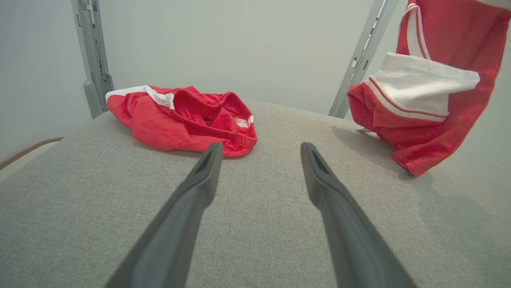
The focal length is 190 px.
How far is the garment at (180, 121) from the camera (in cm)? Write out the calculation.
Real span ≈ 9.3 cm
Edge pixels: (178, 149), (184, 88)
Apparent span = √((184 − 178)² + (149 − 88)²) = 61 px
Distance from the camera = focal length × real span ÷ apparent span = 190 × 9.3 ÷ 61 = 29.0 cm
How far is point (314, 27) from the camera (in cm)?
69.0
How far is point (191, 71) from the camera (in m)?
0.800
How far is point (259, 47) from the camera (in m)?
0.736
